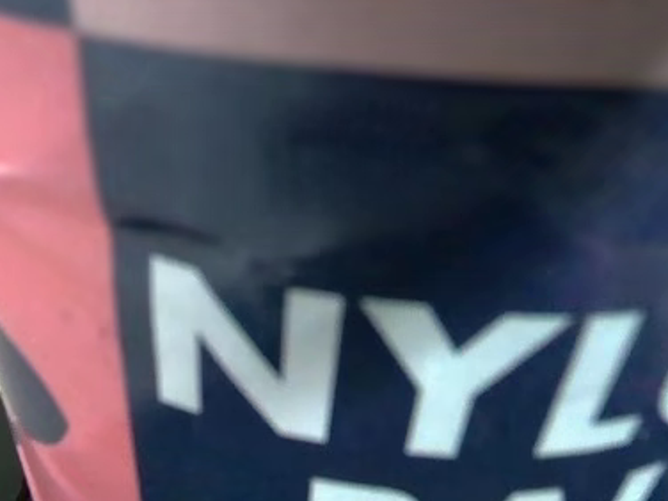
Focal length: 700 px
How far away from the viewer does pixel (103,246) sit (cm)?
Its depth is about 4.1cm.
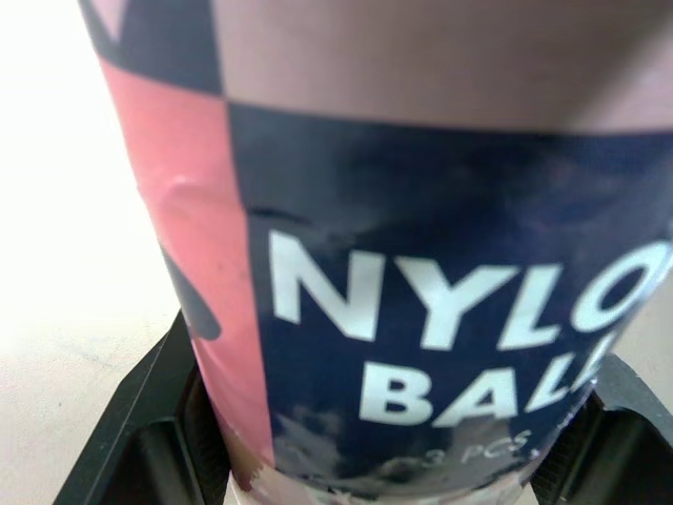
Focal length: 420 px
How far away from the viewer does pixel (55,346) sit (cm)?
Its depth is about 10.8cm.
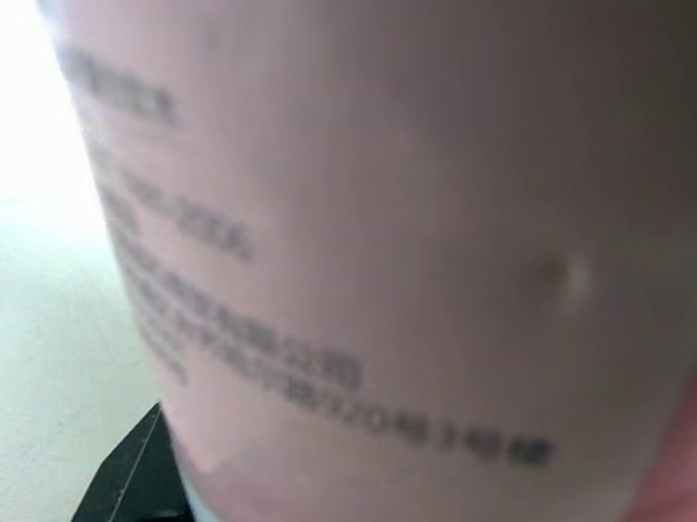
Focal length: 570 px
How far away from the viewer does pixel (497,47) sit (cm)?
Its depth is about 4.3cm.
